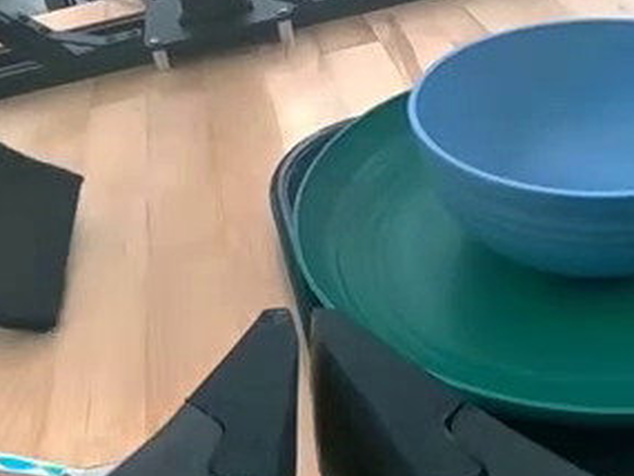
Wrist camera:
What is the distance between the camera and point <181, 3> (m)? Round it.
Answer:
I'd estimate 0.61 m.
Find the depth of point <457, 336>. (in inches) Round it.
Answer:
I'd estimate 13 in.
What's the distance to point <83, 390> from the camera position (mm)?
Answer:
Its depth is about 334 mm.
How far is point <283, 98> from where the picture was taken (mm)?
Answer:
It's roughly 524 mm from the lens.
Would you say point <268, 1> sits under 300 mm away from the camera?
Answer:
No
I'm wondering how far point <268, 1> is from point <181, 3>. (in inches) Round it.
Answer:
Close to 3 in.
